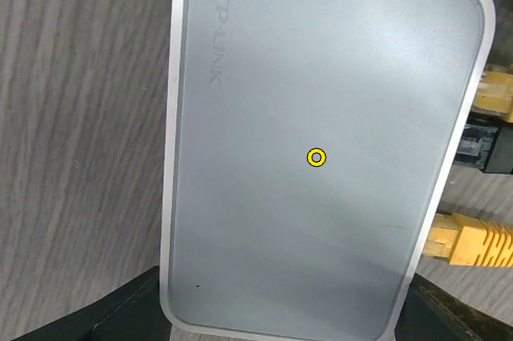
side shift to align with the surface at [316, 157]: Right: 0.010m.
